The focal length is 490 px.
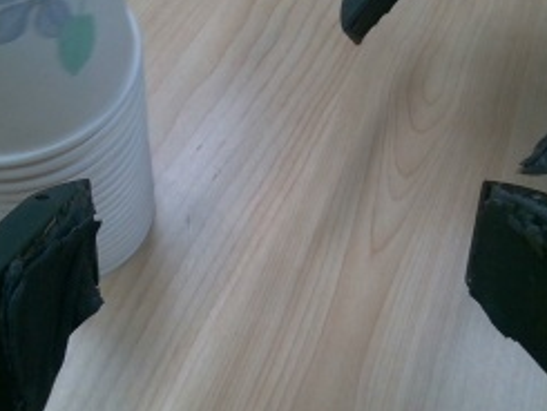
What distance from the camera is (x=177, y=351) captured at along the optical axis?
189 mm

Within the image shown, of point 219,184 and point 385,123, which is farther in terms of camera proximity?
point 385,123

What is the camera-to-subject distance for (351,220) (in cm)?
22.9

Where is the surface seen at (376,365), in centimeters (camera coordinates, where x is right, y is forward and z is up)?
(4.1, 20.1, -6.5)

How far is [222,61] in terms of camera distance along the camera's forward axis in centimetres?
25.9

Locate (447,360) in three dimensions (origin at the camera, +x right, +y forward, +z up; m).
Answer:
(0.072, 0.207, -0.064)

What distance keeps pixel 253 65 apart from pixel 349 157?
0.238 ft

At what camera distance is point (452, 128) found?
265 mm

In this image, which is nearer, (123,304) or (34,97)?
(34,97)

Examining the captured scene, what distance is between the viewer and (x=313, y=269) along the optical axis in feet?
0.705

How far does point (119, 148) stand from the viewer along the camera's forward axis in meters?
0.138

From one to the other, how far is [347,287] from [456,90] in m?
0.137

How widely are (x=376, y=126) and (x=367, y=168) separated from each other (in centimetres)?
2.7

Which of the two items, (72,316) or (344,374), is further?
(344,374)

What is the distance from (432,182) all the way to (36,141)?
0.625 feet

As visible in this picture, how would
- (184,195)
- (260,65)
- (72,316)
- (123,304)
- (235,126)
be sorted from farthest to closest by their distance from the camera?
(260,65) > (235,126) > (184,195) > (123,304) > (72,316)

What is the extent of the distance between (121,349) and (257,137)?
11.8 centimetres

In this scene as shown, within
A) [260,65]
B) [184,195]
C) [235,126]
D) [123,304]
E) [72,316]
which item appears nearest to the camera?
[72,316]

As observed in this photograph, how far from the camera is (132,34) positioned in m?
0.126

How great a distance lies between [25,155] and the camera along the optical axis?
0.370ft

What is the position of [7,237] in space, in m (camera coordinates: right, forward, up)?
(-0.041, 0.071, -0.005)

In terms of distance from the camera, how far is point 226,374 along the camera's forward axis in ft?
0.619

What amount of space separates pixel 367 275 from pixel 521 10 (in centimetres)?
21.8
